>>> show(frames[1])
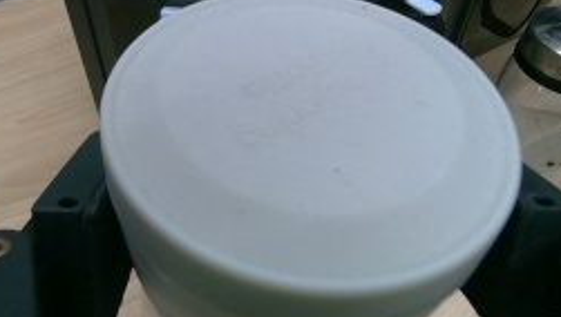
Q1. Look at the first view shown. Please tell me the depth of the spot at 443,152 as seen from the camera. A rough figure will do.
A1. ~70 mm

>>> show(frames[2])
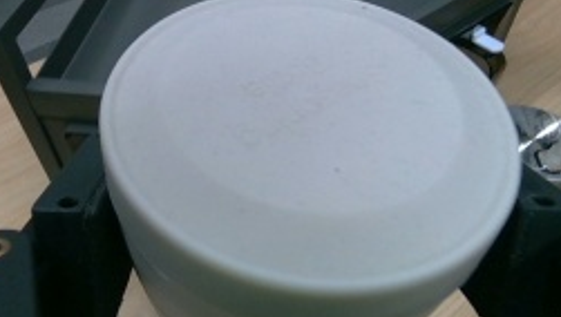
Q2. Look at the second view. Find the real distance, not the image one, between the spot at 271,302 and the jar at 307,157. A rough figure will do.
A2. ~19 mm

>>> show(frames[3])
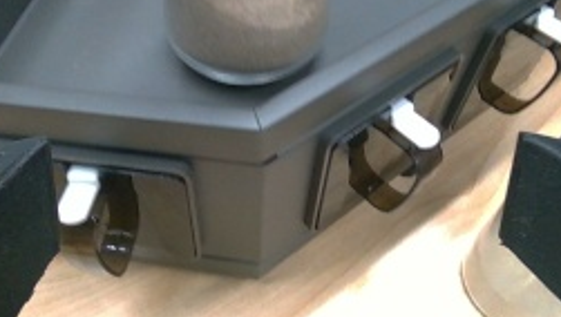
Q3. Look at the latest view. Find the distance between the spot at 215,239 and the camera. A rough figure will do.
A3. ~219 mm

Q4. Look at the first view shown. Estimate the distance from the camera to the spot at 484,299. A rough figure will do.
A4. ~86 mm

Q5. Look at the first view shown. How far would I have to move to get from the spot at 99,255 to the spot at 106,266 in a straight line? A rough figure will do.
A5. ~4 mm

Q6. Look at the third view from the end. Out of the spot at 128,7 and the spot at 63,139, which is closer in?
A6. The spot at 128,7

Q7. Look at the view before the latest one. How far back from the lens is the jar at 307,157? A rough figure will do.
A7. ~66 mm

